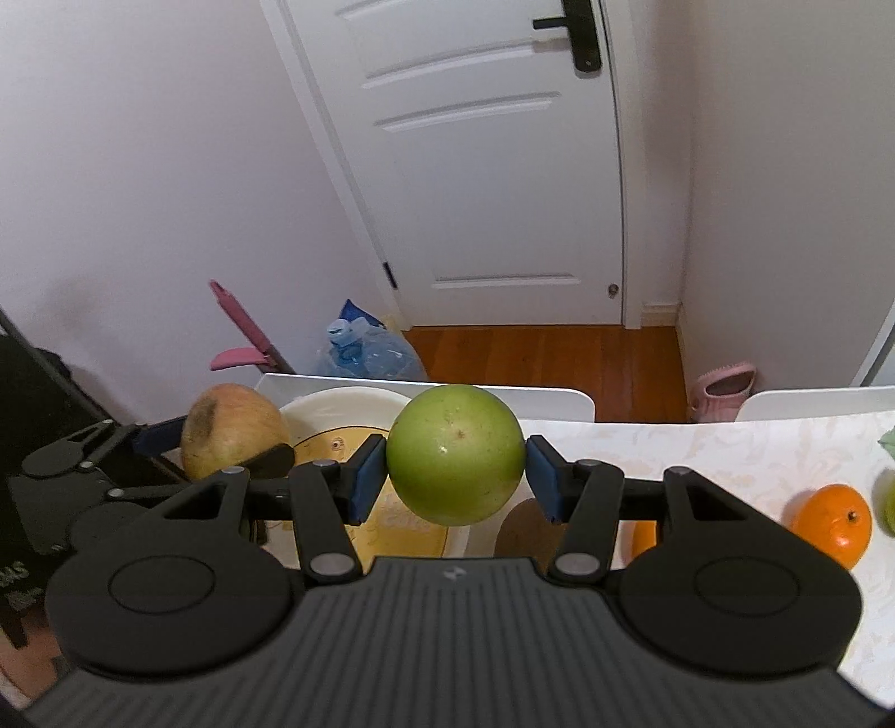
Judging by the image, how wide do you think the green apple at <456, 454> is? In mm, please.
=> 44 mm.
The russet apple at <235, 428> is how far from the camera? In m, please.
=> 0.202 m.
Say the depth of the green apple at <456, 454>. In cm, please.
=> 12.0 cm.
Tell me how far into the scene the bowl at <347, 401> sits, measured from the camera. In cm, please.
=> 31.5 cm.
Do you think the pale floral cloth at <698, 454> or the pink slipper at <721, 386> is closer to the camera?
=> The pale floral cloth.
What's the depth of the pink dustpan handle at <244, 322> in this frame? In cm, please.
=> 46.6 cm.
